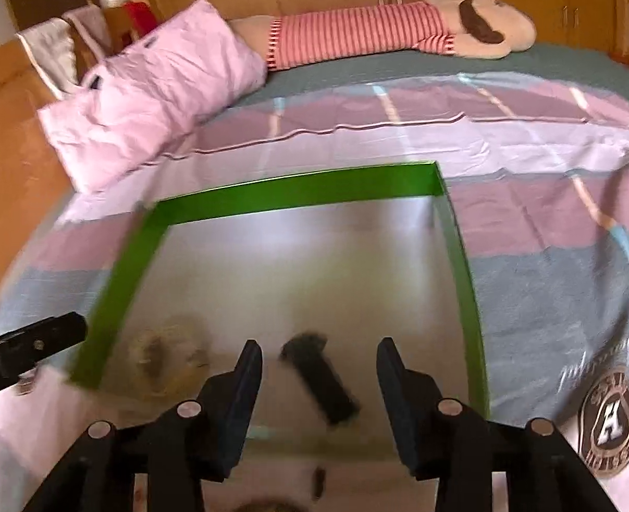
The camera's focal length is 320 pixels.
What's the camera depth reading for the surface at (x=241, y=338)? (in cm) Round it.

25 cm

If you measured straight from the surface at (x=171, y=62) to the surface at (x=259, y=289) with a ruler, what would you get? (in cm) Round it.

63 cm

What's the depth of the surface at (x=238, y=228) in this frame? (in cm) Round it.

32 cm

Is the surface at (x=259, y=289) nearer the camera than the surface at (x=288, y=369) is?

no

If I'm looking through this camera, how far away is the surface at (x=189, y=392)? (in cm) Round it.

21 cm

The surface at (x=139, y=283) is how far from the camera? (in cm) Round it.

27 cm

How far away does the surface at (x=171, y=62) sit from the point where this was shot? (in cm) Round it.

59 cm

